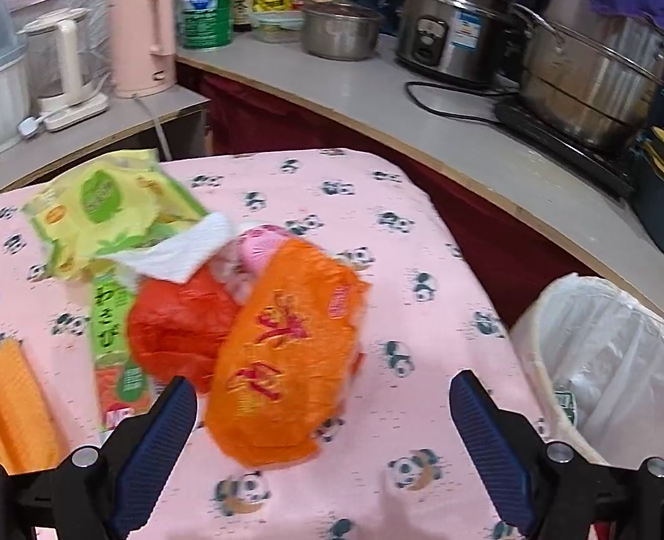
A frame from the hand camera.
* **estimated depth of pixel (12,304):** 27 centimeters
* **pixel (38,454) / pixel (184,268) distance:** 17 centimeters
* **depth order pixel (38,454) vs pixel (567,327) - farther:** pixel (567,327)
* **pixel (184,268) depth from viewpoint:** 24 centimeters
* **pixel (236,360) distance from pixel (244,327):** 2 centimeters
